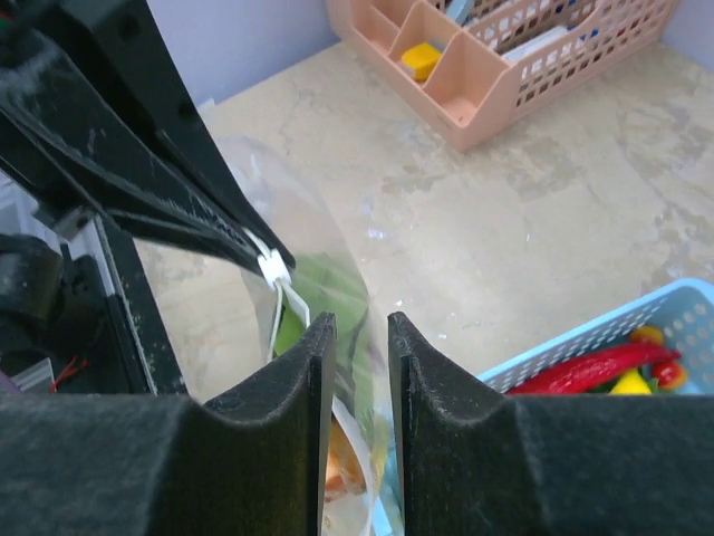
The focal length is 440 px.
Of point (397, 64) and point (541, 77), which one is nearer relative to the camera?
point (541, 77)

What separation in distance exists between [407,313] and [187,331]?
9.22 inches

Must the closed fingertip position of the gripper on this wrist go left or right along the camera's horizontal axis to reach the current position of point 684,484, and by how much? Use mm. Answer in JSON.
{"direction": "right", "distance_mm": 24}

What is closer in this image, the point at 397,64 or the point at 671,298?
the point at 671,298

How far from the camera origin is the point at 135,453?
0.105 feet

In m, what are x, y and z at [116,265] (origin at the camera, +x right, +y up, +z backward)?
(-0.300, 0.011, -0.526)

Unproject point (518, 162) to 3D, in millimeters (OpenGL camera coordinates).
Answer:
(177, 128, -501)

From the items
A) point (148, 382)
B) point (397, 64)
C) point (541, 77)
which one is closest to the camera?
point (148, 382)

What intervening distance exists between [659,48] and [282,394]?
687 millimetres

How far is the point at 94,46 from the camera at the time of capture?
0.13 meters

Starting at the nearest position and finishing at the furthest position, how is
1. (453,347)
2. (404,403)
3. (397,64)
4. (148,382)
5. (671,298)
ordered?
(404,403), (671,298), (453,347), (148,382), (397,64)

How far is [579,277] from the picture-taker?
0.43 metres

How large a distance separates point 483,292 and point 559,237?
10.1 centimetres

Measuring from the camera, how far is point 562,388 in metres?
0.34

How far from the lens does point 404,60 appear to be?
0.54m

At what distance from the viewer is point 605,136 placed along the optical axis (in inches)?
19.72

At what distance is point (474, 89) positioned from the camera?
0.53 m

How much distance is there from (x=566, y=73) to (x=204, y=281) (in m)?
0.48

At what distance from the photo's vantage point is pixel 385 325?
43.4 cm

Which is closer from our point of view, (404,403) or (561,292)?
(404,403)

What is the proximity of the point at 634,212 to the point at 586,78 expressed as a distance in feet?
0.66

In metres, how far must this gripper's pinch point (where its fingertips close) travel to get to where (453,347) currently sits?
0.28

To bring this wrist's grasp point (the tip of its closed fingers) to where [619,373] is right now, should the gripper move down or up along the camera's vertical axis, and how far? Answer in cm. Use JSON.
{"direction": "down", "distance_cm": 6.3}

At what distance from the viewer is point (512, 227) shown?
18.27 inches

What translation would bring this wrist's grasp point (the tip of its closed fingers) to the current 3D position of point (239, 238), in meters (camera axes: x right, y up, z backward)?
(-0.050, 0.030, -0.031)

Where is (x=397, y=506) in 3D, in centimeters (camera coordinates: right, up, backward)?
(2.5, -17.4, -32.7)

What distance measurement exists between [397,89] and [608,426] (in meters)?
0.60
